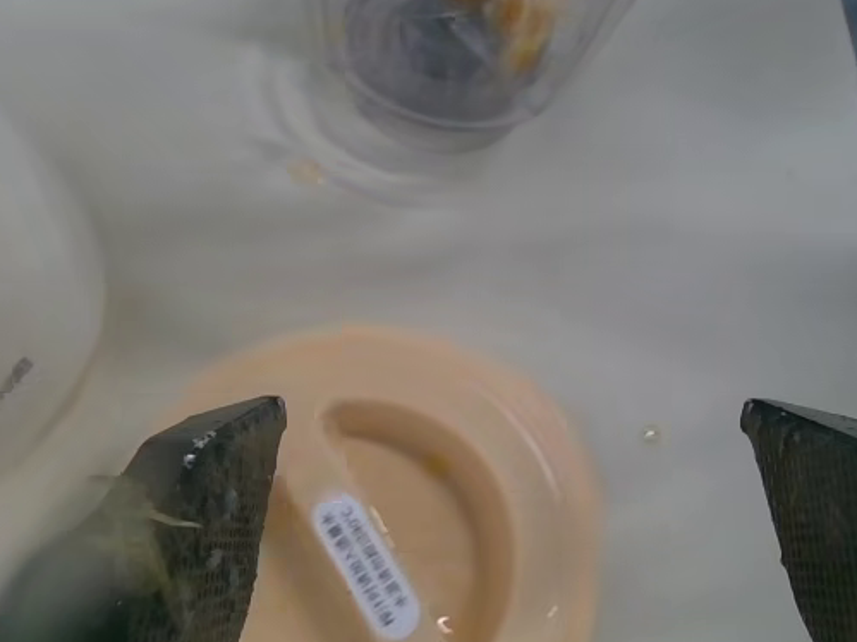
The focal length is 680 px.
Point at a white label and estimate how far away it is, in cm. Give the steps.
Pixel: (380, 589)
Opposite edges: (330, 499), (407, 636)
Span in pixels = sqrt((407 - 330)**2 + (636 - 499)**2) = 157 px
Physical span ~ 3.5 cm
Depth = focal length * physical span / span in pixels = 680 * 3.5 / 157 = 15.2 cm
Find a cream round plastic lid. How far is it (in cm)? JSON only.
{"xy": [419, 623], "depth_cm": 15.0}
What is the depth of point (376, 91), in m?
0.240
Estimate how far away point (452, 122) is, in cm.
23.7
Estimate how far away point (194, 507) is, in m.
0.067
